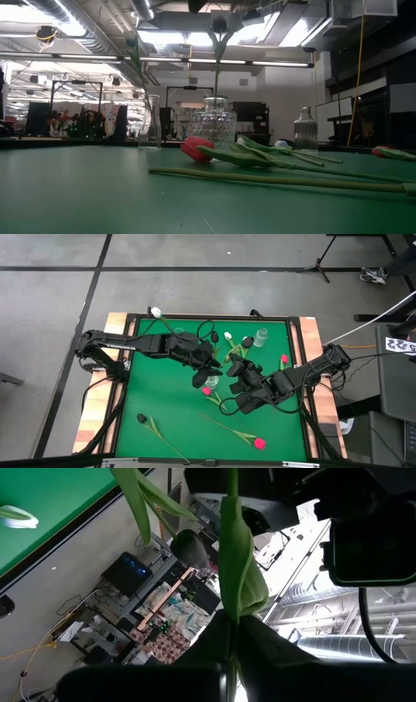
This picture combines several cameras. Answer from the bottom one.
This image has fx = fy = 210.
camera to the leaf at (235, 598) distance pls approx. 9.3 cm
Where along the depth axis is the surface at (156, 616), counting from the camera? approx. 321.4 cm
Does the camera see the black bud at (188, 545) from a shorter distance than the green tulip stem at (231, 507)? nope
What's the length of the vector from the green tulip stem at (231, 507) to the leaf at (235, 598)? approx. 4.1 cm
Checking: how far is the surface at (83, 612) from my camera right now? approx. 282.1 cm
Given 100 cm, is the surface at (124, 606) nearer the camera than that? nope
